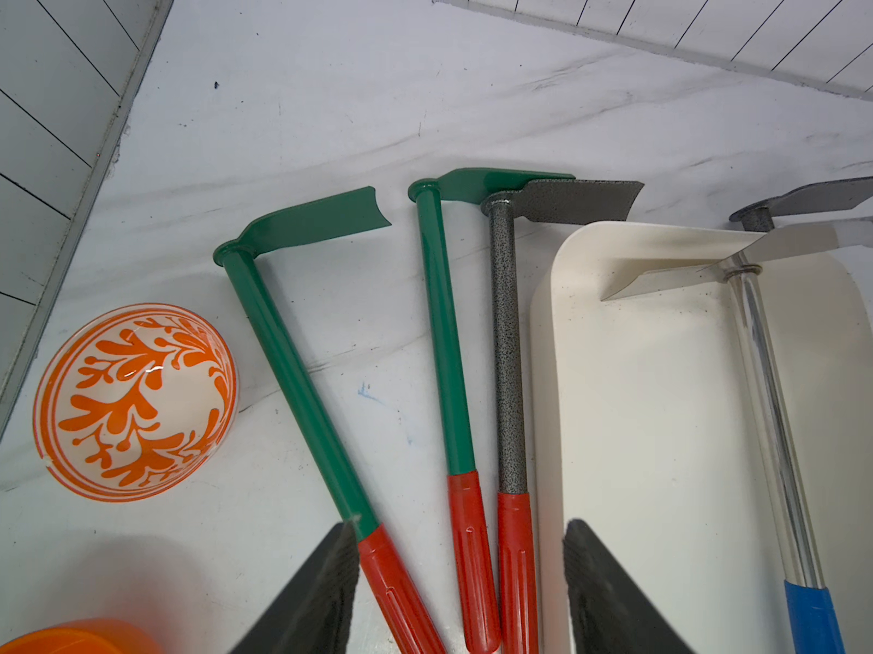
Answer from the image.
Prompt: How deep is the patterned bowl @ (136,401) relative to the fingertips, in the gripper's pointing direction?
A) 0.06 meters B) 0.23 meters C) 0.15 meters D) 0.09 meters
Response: C

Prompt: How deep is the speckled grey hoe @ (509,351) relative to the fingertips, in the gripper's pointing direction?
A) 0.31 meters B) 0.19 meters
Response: B

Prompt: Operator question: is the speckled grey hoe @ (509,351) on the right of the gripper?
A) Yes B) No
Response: A

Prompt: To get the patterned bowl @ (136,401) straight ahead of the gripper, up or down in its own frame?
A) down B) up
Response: A

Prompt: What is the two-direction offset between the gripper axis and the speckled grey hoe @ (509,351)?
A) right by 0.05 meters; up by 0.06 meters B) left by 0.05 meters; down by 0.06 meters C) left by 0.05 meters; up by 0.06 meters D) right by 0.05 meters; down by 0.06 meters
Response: D

